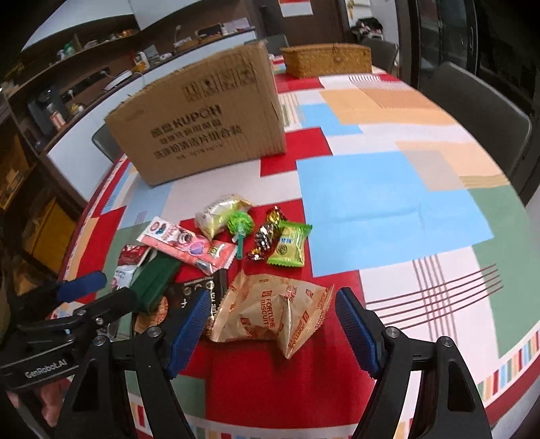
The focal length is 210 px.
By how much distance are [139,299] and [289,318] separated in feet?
0.446

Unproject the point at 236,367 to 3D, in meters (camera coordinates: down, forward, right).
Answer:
(0.105, 0.137, -0.029)

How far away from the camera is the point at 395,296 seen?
0.140 m

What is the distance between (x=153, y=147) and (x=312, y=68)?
481 mm

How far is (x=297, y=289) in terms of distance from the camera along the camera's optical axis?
135 millimetres

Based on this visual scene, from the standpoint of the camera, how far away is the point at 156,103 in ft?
0.595

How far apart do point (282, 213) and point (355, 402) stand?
0.183 meters

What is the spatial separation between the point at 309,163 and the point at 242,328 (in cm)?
20.3

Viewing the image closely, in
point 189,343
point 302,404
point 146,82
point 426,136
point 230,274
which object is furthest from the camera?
point 146,82

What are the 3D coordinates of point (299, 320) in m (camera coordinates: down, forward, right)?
(0.055, 0.121, 0.016)

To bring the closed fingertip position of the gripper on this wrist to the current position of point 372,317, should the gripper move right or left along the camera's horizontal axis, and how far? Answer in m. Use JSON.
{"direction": "right", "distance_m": 0.045}

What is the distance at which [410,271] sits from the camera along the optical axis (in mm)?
147

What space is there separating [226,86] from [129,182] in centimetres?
30.5

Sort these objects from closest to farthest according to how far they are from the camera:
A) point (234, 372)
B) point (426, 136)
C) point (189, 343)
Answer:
point (189, 343), point (234, 372), point (426, 136)

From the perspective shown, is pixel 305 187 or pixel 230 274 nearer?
pixel 230 274

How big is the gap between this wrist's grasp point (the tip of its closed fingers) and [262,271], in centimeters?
5.1

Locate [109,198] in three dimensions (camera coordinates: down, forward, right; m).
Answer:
(-0.073, 0.340, -0.350)

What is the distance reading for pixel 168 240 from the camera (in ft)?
0.661

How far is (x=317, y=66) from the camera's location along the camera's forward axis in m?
0.434

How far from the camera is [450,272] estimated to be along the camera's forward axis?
0.134 metres

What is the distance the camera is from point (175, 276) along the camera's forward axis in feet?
0.642

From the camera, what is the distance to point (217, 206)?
0.196 m

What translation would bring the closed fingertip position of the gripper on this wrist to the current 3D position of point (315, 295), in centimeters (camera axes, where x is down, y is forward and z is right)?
(0.8, 1.0, 2.8)

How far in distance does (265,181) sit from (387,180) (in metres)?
0.144

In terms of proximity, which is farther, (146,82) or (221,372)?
(146,82)

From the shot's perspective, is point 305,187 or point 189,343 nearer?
point 189,343

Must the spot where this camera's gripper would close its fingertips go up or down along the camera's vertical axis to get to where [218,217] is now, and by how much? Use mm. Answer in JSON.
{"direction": "up", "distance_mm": 51}
